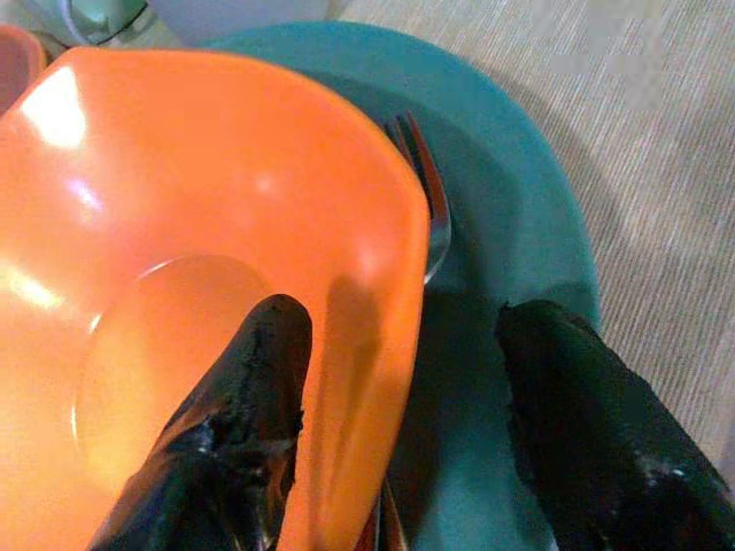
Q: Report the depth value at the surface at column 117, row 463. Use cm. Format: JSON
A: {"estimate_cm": 14.8}
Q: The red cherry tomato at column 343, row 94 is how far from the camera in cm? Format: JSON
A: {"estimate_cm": null}
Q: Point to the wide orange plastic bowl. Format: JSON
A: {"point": [208, 230]}
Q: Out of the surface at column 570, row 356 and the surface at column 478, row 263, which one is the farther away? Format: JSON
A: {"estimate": "surface at column 478, row 263"}
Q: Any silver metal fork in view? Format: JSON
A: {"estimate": true}
